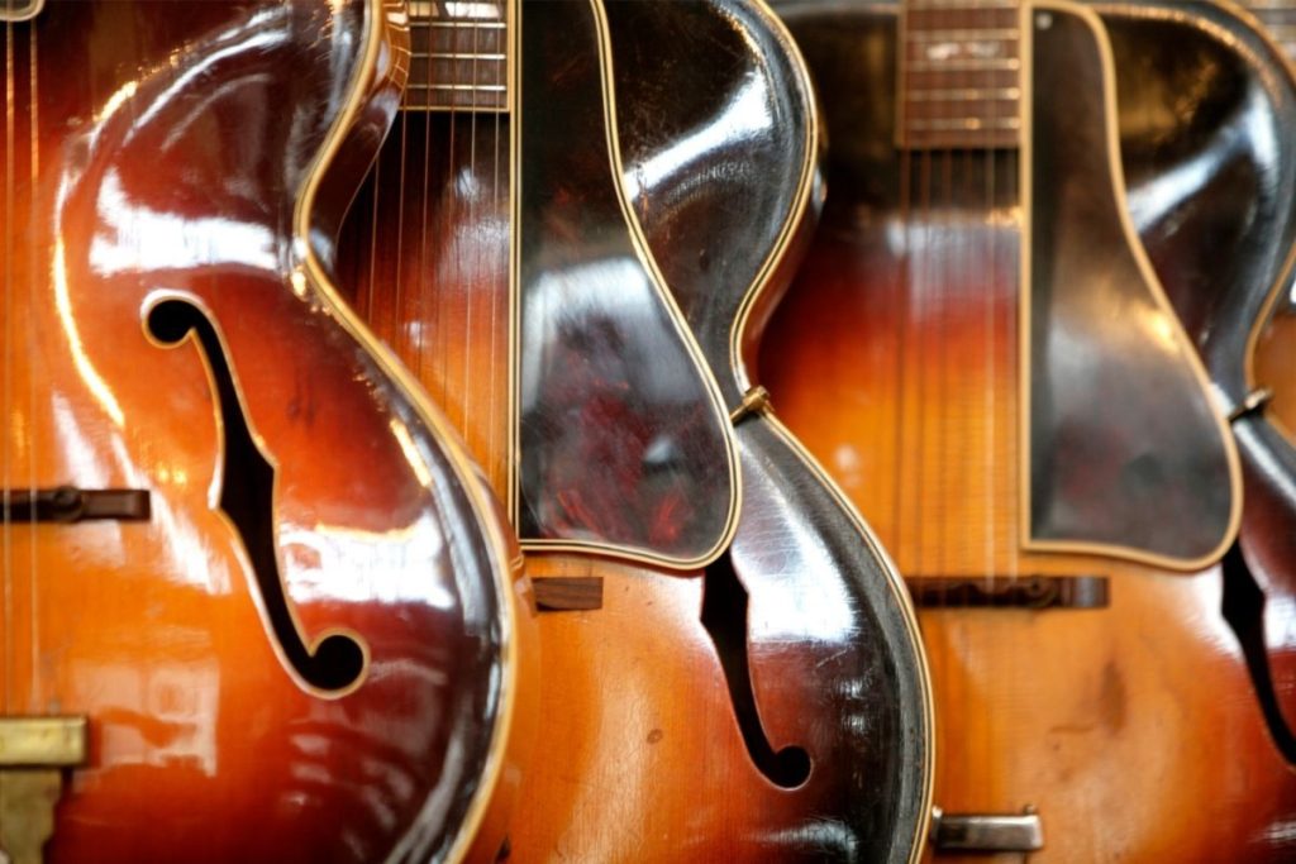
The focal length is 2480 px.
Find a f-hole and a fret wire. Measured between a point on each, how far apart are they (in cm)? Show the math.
F-hole: at (257, 505), depth ≈ 94.7 cm
Fret wire: at (962, 94), depth ≈ 121.0 cm
Difference in the image plane ≈ 36.0 cm
Depth difference = 121.0 − 94.7 = 26.3 cm
Total distance = √(difference in the image plane² + depth difference²) = √(36.0² + 26.3²) = 44.6 cm
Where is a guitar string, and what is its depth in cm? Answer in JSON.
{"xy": [33, 359], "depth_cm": 96.5}
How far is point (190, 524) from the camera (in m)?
0.942
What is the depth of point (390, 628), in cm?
92.5
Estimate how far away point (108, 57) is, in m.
0.994
